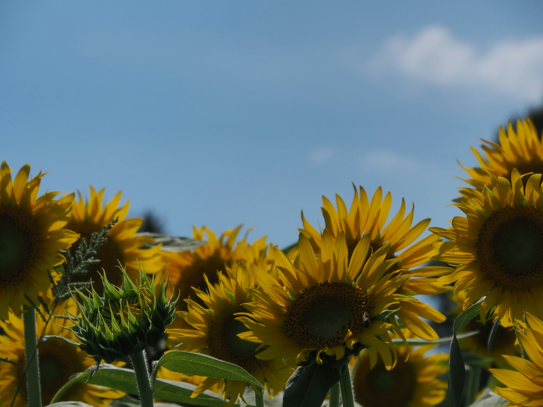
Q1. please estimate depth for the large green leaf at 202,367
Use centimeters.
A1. 76.8 cm

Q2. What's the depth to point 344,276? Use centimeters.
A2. 83.0 cm

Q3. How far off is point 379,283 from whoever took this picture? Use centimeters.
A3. 81.3 cm

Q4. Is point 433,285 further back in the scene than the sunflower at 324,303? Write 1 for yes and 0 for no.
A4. 1

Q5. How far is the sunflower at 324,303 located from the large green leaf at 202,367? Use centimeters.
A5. 14.5 cm

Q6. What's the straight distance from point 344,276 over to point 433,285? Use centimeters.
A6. 18.6 cm

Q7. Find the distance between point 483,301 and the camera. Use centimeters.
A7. 92.9 cm

